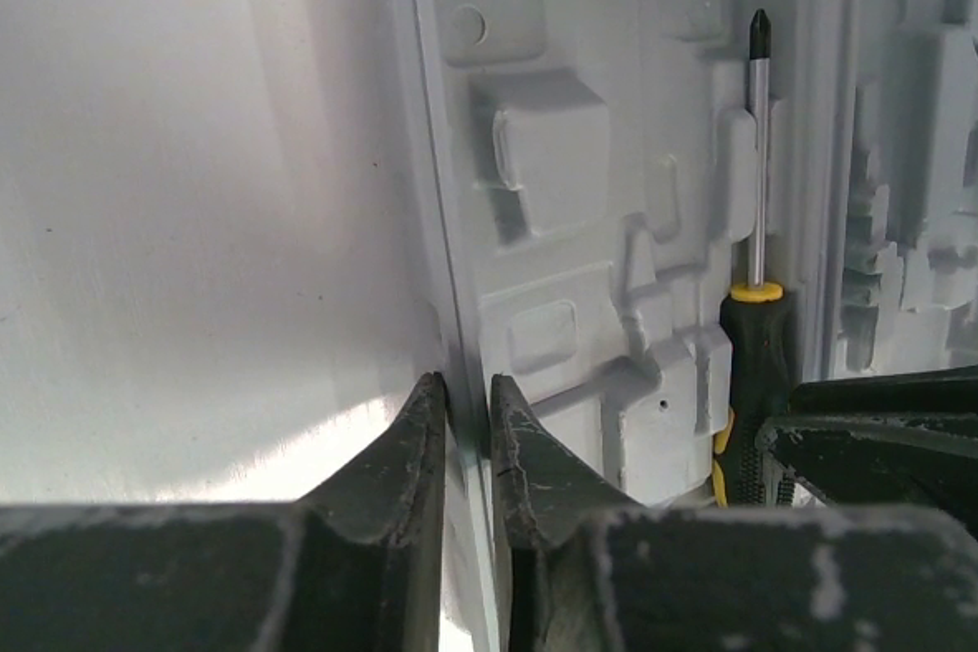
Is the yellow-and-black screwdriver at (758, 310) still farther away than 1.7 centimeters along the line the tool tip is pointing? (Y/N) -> Y
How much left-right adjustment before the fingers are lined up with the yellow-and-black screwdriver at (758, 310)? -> 8.4 centimeters right
